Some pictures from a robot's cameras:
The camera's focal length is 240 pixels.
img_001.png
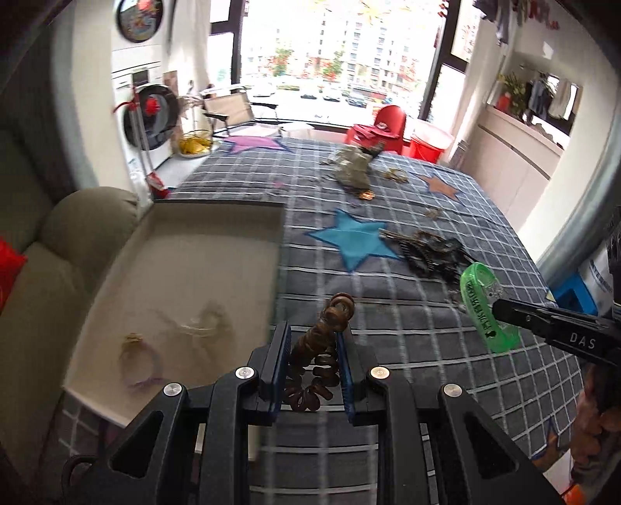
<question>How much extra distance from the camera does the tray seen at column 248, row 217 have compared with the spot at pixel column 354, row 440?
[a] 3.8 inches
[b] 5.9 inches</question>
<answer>[b]</answer>
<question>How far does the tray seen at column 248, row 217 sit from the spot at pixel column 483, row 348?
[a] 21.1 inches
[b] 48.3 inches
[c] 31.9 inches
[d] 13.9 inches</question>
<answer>[d]</answer>
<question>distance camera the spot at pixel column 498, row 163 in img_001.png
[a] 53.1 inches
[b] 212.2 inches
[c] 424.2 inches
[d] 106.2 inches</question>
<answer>[a]</answer>
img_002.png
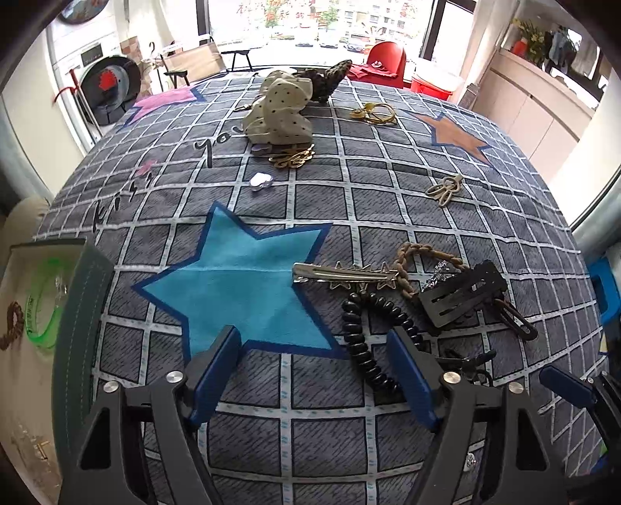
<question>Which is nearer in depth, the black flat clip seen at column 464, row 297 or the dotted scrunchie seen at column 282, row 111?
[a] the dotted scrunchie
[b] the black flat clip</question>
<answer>[b]</answer>
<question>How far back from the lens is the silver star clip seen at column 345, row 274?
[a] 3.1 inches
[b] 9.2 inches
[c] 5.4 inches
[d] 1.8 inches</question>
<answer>[c]</answer>
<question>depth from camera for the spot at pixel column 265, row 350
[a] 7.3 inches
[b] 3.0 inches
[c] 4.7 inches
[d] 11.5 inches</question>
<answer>[c]</answer>
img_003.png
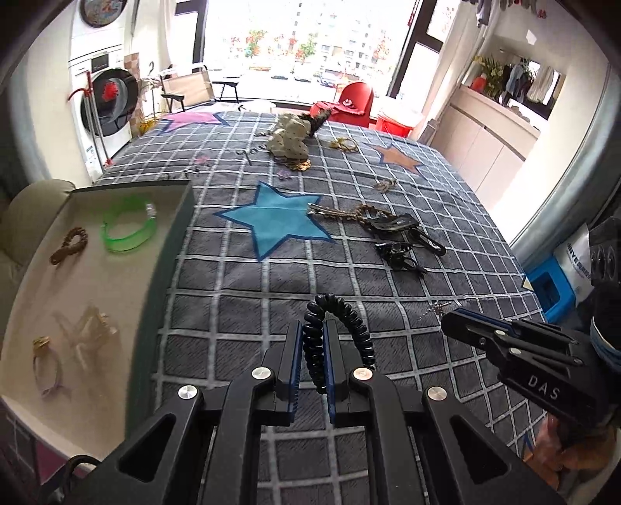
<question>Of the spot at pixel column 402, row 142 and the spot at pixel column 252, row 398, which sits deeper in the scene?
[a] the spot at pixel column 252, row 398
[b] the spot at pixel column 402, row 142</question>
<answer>[b]</answer>
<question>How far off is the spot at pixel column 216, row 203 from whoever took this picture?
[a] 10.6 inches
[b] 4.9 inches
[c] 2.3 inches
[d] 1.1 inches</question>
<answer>[a]</answer>
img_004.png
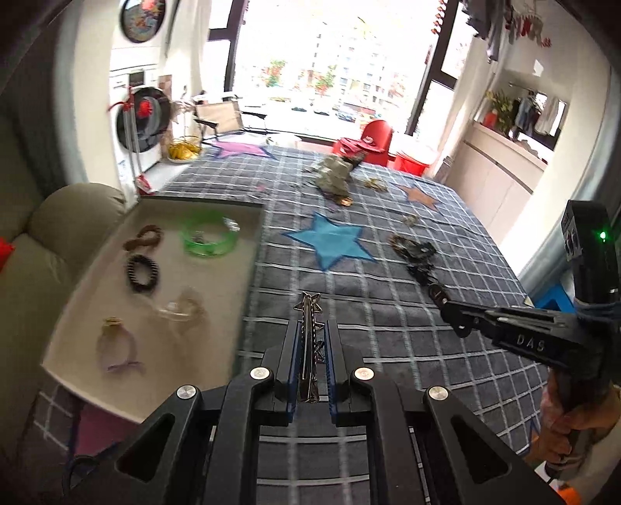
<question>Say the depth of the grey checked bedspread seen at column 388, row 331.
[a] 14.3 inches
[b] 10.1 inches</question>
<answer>[b]</answer>
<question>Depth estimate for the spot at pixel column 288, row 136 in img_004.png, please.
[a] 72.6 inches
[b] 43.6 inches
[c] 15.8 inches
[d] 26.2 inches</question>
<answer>[a]</answer>
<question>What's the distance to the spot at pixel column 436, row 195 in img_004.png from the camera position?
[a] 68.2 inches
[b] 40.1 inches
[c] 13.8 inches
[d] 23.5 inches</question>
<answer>[d]</answer>
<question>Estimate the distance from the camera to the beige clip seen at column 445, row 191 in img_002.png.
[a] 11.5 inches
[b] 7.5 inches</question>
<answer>[b]</answer>
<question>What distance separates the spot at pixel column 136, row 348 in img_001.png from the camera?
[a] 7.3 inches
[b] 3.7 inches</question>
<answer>[a]</answer>
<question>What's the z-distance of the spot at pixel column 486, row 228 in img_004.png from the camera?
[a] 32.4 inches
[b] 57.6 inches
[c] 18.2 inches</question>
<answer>[b]</answer>
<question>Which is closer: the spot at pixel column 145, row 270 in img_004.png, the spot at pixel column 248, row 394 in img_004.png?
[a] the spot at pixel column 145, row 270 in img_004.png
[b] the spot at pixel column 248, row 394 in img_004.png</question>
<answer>[b]</answer>
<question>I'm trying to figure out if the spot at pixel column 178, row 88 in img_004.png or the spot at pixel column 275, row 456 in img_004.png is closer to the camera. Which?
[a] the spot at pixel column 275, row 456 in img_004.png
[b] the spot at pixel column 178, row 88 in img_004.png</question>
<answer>[a]</answer>
